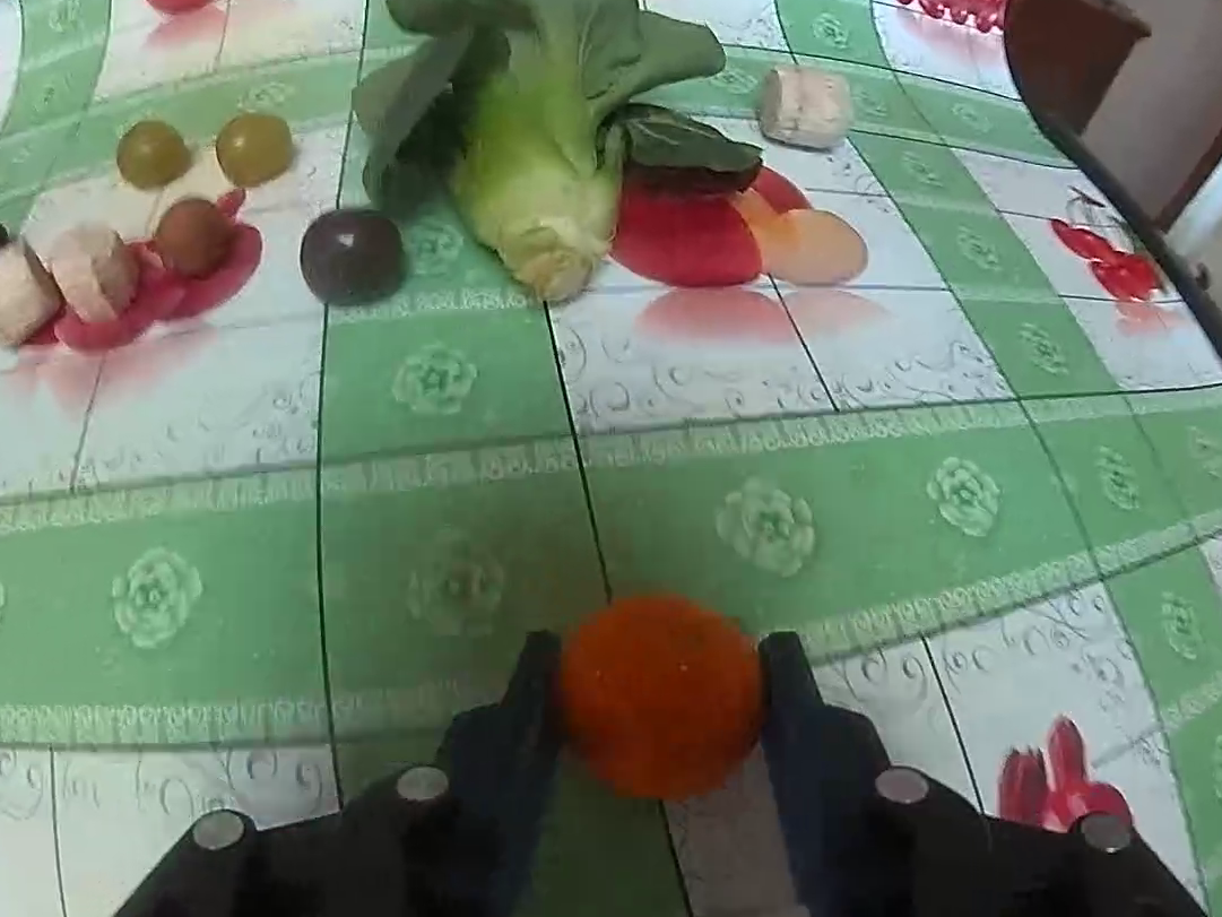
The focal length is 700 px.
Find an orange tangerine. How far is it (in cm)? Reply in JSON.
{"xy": [659, 693], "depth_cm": 10.0}
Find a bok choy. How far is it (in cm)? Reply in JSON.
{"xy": [534, 111], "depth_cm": 15.7}
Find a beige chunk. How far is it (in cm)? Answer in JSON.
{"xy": [806, 107], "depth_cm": 22.0}
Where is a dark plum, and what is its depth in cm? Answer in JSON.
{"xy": [351, 254], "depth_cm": 15.3}
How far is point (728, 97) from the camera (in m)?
0.252
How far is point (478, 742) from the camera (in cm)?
8.9
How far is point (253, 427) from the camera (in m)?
0.141
